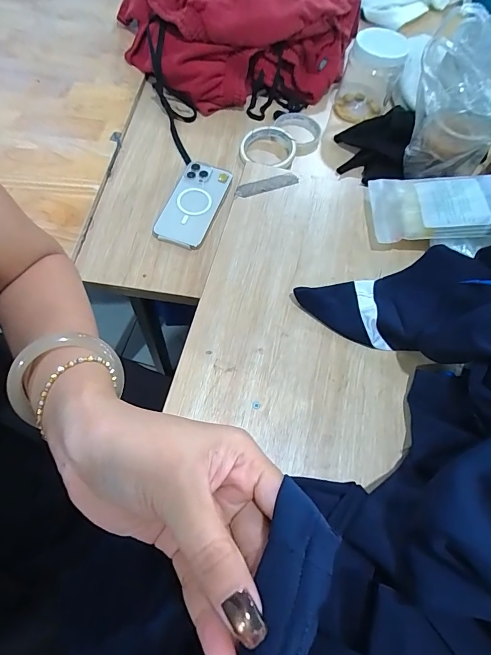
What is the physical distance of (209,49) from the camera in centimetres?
63.3

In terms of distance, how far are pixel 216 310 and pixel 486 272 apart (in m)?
0.302

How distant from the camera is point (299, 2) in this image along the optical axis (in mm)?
638

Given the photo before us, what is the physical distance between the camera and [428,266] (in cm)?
45.6

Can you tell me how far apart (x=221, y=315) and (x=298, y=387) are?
0.128 meters

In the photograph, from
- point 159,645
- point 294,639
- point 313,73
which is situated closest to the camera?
point 294,639

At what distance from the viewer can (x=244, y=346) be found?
1.508ft

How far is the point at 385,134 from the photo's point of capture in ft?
2.184

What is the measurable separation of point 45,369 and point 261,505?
0.159 m

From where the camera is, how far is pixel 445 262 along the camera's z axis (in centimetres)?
44.5

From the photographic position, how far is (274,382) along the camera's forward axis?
448mm

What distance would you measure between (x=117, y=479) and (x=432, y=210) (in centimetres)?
52.1

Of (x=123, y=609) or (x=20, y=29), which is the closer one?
(x=123, y=609)

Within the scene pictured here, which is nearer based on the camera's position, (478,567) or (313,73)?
(478,567)

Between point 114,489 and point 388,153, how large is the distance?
2.222ft

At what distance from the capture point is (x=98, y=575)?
1.075ft

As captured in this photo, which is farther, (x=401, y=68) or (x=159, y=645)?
(x=401, y=68)

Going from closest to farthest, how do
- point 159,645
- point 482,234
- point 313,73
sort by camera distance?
point 159,645 < point 482,234 < point 313,73

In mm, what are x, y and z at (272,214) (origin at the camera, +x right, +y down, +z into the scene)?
(38, -166, 546)

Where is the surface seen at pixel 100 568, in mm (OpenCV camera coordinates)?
(-126, 209, 332)

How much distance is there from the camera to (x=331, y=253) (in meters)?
0.531

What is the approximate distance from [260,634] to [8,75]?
91.8 cm

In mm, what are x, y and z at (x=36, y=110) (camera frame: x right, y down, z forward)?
(-376, -390, 644)
